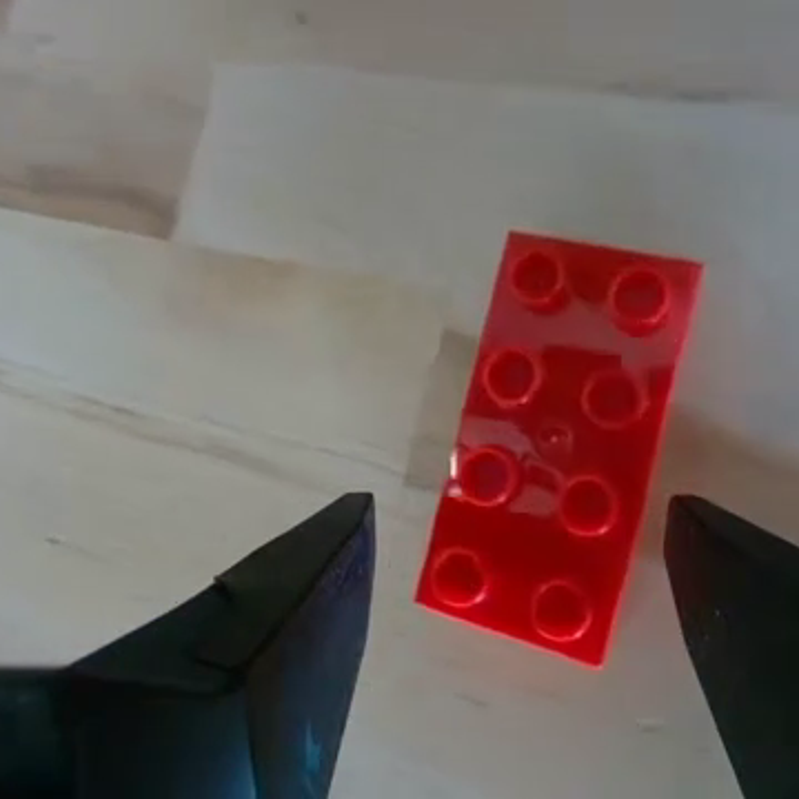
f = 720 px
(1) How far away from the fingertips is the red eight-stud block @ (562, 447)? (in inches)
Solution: 0.5
